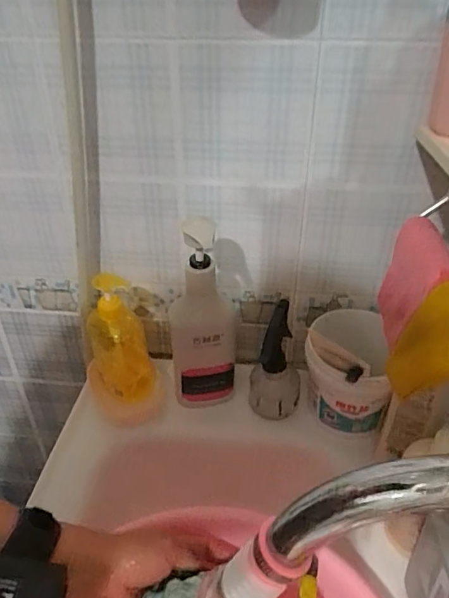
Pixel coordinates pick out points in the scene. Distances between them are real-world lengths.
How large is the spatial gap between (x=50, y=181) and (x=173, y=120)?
0.181 m

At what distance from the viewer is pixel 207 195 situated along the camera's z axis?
1.885ft

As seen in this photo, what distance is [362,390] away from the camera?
20.67 inches

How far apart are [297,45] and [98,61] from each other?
21.5 centimetres

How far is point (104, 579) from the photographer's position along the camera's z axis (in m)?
0.380

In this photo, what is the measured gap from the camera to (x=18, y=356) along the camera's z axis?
0.771 metres

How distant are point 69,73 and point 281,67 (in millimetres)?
232

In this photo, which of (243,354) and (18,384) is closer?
(243,354)

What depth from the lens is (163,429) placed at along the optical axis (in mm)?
650

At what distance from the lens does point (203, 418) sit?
655mm

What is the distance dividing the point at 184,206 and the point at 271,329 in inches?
7.44

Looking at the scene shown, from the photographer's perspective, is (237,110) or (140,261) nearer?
(237,110)

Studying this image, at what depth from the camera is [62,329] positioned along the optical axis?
2.380ft

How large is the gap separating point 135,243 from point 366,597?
47.1cm

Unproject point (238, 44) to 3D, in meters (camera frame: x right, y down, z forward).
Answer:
(0.014, -0.264, 0.483)

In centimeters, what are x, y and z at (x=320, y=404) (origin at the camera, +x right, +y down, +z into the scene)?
(12.4, 13.6, 60.0)

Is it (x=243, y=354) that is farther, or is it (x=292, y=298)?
(x=243, y=354)

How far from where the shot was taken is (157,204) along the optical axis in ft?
1.934

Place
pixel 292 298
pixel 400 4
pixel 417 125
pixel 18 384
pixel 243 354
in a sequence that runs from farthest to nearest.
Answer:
pixel 18 384
pixel 243 354
pixel 292 298
pixel 417 125
pixel 400 4

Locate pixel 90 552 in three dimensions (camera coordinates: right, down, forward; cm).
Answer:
(-11.2, 21.1, 38.8)

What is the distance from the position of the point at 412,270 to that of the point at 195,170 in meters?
0.280

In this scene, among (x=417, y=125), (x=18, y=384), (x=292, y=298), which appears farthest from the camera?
(x=18, y=384)

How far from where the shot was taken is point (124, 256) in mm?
644
